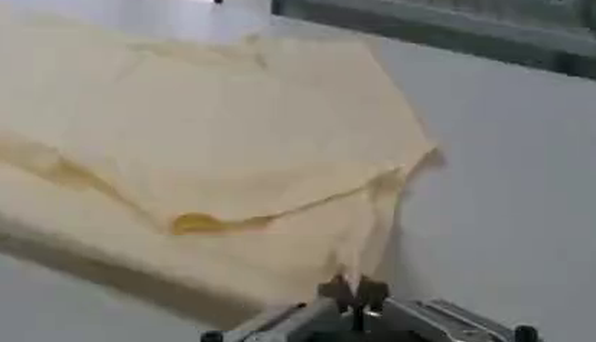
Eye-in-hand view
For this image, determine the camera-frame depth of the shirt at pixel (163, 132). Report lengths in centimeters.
Approx. 39.4 centimeters

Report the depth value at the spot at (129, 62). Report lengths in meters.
Approx. 0.504 meters

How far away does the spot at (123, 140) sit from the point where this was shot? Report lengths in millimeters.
Approx. 378 millimeters

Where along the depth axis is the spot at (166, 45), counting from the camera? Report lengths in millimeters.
Approx. 554 millimeters

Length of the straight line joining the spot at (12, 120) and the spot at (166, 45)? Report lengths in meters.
Approx. 0.208 meters

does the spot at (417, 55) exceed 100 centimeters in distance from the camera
No

